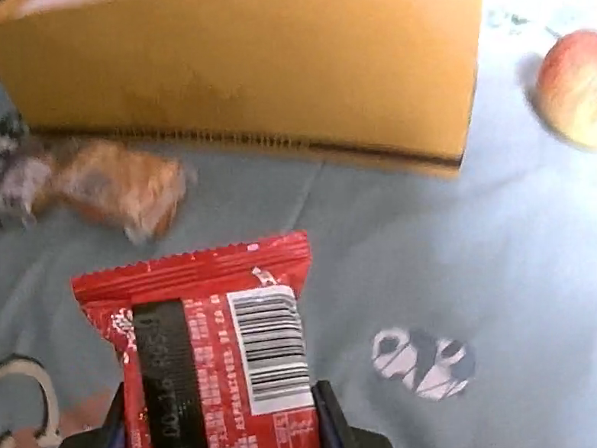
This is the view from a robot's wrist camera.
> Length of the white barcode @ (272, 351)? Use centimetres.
2.9
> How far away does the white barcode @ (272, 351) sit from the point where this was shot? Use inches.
4.2
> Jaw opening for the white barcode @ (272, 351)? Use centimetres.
1.5
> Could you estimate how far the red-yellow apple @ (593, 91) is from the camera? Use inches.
7.8
